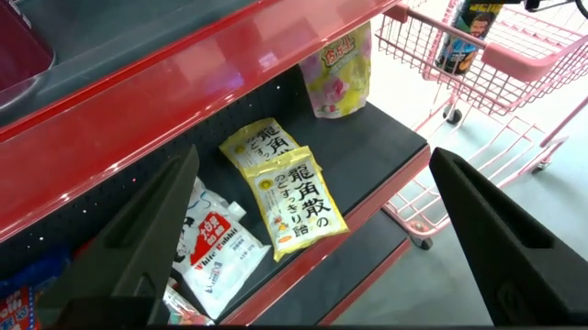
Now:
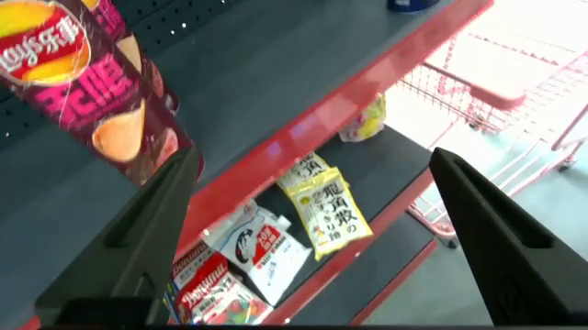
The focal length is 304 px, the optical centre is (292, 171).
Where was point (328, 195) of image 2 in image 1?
[295, 179]
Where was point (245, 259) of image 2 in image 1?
[181, 257]
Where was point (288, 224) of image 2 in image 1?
[242, 213]
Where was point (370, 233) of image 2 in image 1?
[345, 228]
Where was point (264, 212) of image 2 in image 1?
[211, 196]
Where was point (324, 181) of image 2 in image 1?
[291, 162]
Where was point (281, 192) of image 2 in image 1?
[236, 173]
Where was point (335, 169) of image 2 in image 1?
[306, 148]
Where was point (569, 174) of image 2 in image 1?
[541, 177]
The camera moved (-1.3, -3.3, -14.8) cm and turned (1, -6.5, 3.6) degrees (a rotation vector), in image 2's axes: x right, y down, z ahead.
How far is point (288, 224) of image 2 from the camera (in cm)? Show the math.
In image 1: (242, 213)
Lens distortion: small
With the camera's turn undone = (242, 213) rotated by (-1, 6.5, -3.6) degrees = (280, 220)
Parallax in x = 280 - 288 = -8 px, too small to triangulate
Depth by eye ≈ 69.1 cm
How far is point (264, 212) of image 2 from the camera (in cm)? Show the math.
In image 1: (211, 196)
Lens distortion: small
With the camera's turn undone = (211, 196) rotated by (-1, 6.5, -3.6) degrees = (249, 205)
Parallax in x = 249 - 264 = -15 px
Pixels from centre = 249 - 292 = -43 px
Depth = (focal length · move right - pixels from centre · move ahead) / parallax = (304 · (-1.3) - (-43) · (-14.8)) / (-15) = (-395.2 - 636.4) / (-15) = -1031.6 / (-15) = 68.8 cm
